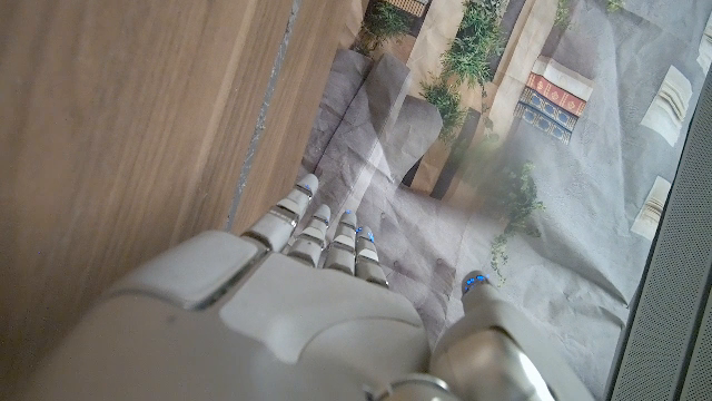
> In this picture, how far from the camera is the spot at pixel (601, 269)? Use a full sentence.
The spot at pixel (601, 269) appears at a camera distance of 22.4 inches.
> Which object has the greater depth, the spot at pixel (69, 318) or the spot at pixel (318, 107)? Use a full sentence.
Of the pair the spot at pixel (69, 318) and the spot at pixel (318, 107), the one farther out is the spot at pixel (318, 107).
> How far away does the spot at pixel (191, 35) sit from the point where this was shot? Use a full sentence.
The spot at pixel (191, 35) sits 5.7 inches from the camera.
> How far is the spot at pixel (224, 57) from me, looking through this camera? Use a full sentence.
The spot at pixel (224, 57) sits 7.0 inches from the camera.
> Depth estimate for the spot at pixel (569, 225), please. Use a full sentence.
The estimated depth of the spot at pixel (569, 225) from the camera is 21.8 inches.
